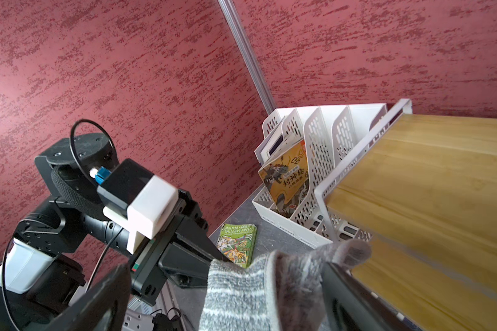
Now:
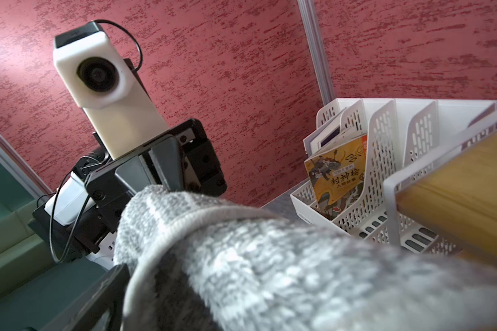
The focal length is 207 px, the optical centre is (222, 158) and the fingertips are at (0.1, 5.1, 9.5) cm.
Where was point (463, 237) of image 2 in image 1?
[371, 227]
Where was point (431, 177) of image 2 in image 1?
[346, 179]
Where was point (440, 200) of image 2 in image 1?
[354, 198]
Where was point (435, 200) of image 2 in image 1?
[350, 198]
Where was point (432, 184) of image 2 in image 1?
[347, 185]
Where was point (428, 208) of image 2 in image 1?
[347, 206]
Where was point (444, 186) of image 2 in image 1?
[355, 186]
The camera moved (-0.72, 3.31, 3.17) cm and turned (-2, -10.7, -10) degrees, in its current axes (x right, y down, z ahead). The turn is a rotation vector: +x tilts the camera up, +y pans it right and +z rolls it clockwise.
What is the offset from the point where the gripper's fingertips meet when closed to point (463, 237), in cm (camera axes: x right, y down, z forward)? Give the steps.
In image 1: (371, 227)
Lens distortion: small
Without the rotation = (371, 227) rotated by (2, 10.7, 10) degrees = (419, 262)
Shift in x = 419 - 463 = -44 px
Pixels from centre = 419 - 222 = 197 px
Depth = (focal length * move right - pixels from centre * move ahead) / shift = (207 * (-0.72) - 197 * 3.17) / (-44) = (-149.04 - 624.49) / (-44) = -773.53 / (-44) = 17.6 cm
Right of the camera ≈ 20.5 cm
Down from the camera ≈ 6.3 cm
Offset = (right, down, depth) - fingertips = (20.5, 6.3, 17.6) - (0.1, 5.1, 9.5) = (20.4, 1.2, 8.1) cm
Is that point where the fingertips would close? no
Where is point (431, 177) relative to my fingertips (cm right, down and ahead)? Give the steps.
In image 1: (346, 179)
Lens distortion: small
Without the rotation = (346, 179) rotated by (2, 10.7, 10) degrees = (399, 202)
Shift in x = 399 - 431 = -32 px
Pixels from centre = 399 - 222 = 177 px
Depth = (focal length * move right - pixels from centre * move ahead) / shift = (207 * (-0.72) - 177 * 3.17) / (-32) = (-149.04 - 561.09) / (-32) = -710.13 / (-32) = 22.2 cm
Right of the camera ≈ 22.5 cm
Down from the camera ≈ 1.9 cm
Offset = (right, down, depth) - fingertips = (22.5, 1.9, 22.2) - (0.1, 5.1, 9.5) = (22.4, -3.2, 12.7) cm
Is that point where the fingertips would close? no
